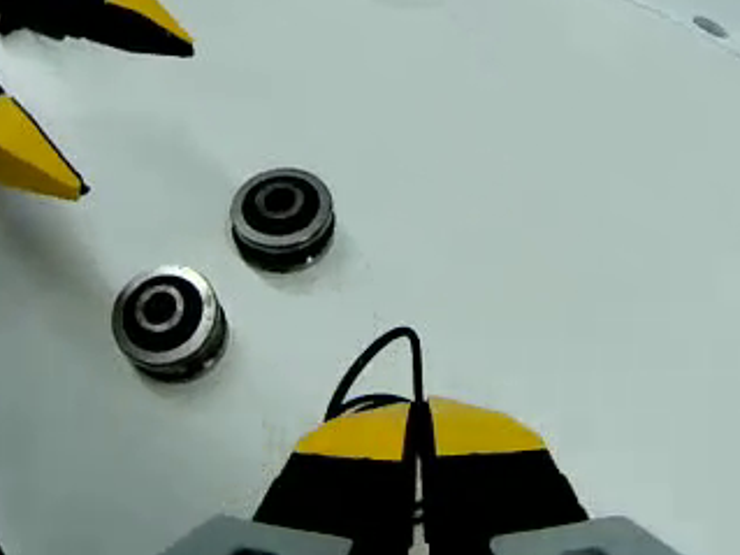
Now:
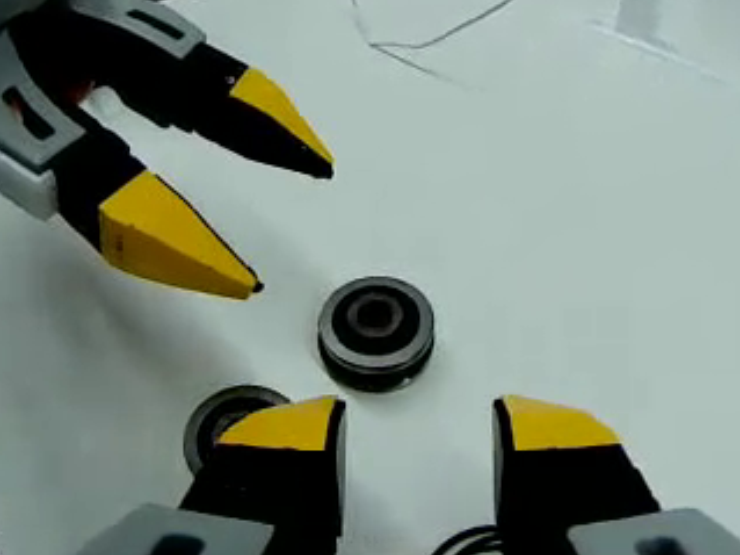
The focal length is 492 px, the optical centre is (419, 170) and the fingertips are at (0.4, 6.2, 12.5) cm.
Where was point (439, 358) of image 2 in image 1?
[339, 240]
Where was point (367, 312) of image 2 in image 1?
[273, 198]
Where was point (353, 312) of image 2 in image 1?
[261, 198]
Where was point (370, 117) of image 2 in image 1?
[291, 30]
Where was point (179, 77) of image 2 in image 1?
out of view
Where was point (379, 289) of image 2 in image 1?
[284, 179]
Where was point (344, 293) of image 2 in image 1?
[254, 183]
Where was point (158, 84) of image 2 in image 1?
[50, 4]
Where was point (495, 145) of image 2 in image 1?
[407, 55]
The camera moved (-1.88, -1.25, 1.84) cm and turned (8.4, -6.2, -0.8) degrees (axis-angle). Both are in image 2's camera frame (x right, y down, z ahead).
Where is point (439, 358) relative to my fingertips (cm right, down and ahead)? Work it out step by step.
In image 1: (339, 240)
Lens distortion: small
Corrected for the turn = (339, 240) rotated by (-8.4, 6.2, 0.8) degrees = (390, 314)
Disparity in x = 390 - 439 = -49 px
Pixels from centre = 390 - 419 = -29 px
Depth = (focal length · move right - pixels from centre · move ahead) / disparity = (492 · (-1.88) - (-29) · 1.84) / (-49) = (-924.96 - (-53.36)) / (-49) = -871.6 / (-49) = 17.8 cm
Right of the camera ≈ 0.8 cm
Down from the camera ≈ 7.1 cm
Offset = (right, down, depth) - fingertips = (0.8, 7.1, 17.8) - (0.4, 6.2, 12.5) = (0.4, 0.9, 5.3) cm
Between the fingers? no
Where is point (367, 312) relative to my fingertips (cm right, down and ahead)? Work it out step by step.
In image 1: (273, 198)
Lens distortion: too large to triangulate
Estimated depth ≈ 17.0 cm
Right of the camera ≈ -1.8 cm
Down from the camera ≈ 5.1 cm
Offset = (right, down, depth) - fingertips = (-1.8, 5.1, 17.0) - (0.4, 6.2, 12.5) = (-2.2, -1.1, 4.5) cm
Between the fingers? no
